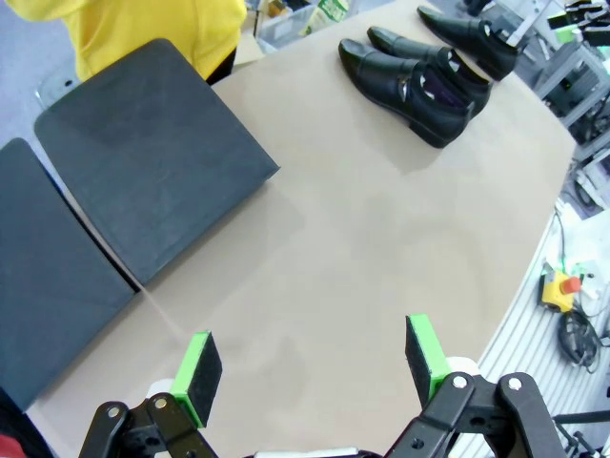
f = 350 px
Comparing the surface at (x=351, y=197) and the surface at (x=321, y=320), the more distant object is the surface at (x=351, y=197).
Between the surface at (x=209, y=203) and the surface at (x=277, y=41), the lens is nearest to the surface at (x=209, y=203).
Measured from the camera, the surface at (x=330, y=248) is 18 inches away.
